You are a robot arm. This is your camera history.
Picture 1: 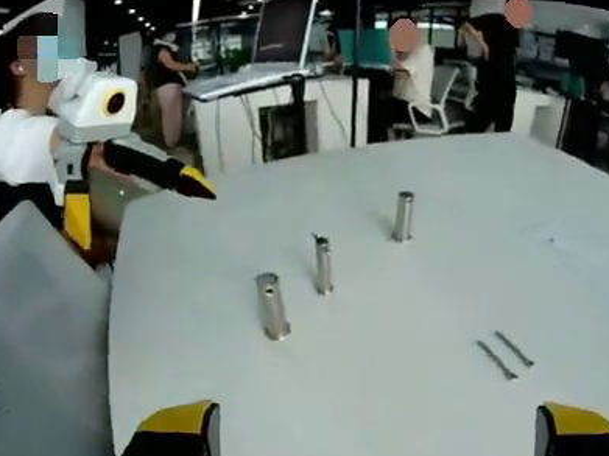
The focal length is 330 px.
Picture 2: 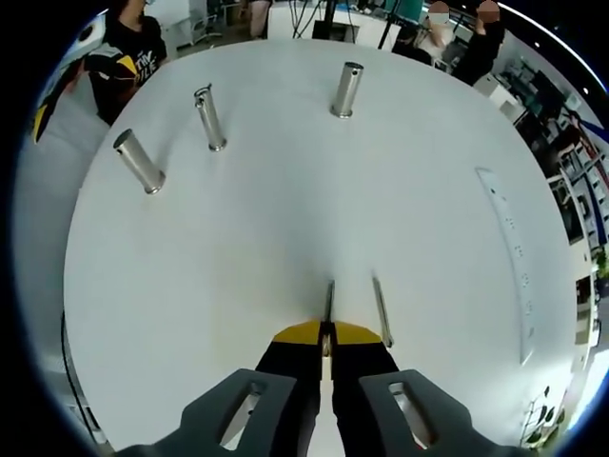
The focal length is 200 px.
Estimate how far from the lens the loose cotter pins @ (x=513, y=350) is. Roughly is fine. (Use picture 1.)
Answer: 245mm
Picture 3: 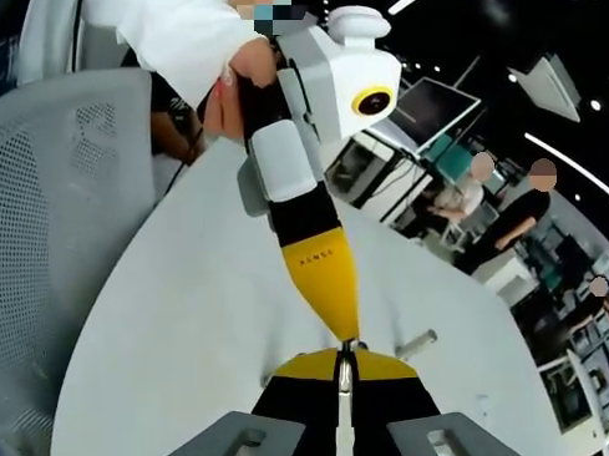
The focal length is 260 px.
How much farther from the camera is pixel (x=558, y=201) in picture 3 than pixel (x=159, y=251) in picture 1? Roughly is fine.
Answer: 3068mm
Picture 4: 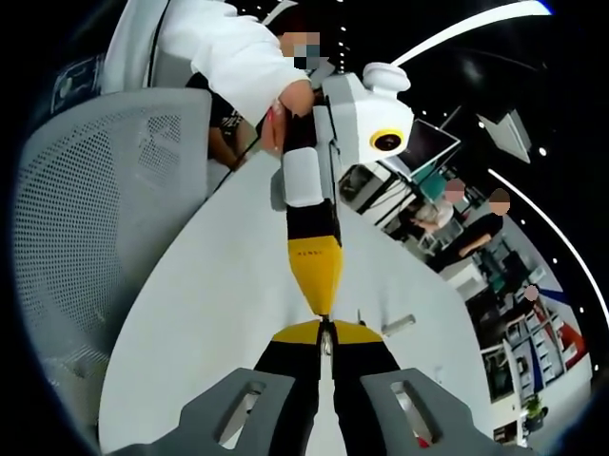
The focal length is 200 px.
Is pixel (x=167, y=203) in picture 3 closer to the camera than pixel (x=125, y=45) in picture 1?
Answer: Yes
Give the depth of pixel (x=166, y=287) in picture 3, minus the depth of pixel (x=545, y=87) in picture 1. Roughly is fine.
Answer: -3153mm
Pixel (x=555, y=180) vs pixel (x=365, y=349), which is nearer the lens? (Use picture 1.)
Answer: Pixel (x=365, y=349)
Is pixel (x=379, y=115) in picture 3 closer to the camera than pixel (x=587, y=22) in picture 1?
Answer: Yes
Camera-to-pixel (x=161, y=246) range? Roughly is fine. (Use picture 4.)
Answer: 207mm
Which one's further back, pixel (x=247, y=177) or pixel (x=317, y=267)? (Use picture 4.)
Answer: Pixel (x=247, y=177)
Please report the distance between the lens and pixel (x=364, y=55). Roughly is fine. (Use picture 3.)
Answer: 120mm
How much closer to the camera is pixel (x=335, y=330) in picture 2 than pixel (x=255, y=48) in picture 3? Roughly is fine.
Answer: 32mm
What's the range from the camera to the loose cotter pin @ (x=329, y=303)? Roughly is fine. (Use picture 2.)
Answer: 128mm
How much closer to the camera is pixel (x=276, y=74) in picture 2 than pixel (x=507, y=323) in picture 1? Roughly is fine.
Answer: 49mm
